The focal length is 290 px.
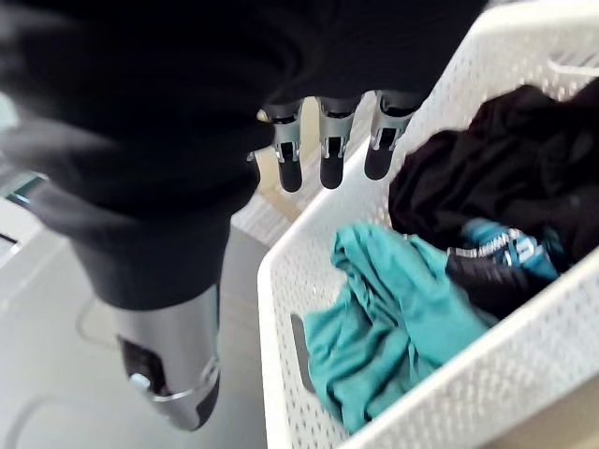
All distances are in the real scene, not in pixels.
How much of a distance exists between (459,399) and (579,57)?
0.253 metres

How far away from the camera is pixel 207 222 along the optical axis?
60mm

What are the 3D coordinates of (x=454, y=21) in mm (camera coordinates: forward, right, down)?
(62, 35, -46)

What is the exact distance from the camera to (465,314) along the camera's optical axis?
0.209 meters

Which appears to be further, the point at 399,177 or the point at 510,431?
the point at 399,177

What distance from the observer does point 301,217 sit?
14.64 inches

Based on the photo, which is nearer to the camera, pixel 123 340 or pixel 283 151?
pixel 123 340

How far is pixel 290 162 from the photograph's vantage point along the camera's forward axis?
0.170 meters

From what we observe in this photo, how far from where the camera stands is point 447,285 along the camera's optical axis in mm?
223

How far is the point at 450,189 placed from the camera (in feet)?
0.816

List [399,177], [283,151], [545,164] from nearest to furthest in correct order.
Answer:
[283,151] < [545,164] < [399,177]

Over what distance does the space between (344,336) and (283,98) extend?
0.253 meters

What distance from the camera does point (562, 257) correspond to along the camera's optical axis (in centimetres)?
18.9

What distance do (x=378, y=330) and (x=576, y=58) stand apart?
0.260 m

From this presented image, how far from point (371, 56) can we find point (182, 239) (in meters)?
0.057

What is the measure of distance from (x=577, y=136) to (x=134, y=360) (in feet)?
0.999

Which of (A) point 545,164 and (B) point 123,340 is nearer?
(B) point 123,340

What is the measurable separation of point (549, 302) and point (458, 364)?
0.050 meters

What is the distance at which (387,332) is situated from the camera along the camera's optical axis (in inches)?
10.87

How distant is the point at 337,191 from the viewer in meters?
0.345

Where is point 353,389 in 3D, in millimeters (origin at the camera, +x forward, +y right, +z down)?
(255, 58, 130)

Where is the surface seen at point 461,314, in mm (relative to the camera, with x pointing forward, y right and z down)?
(211, 125, 54)

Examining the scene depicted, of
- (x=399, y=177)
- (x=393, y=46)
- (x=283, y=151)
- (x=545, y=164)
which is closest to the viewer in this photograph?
(x=393, y=46)
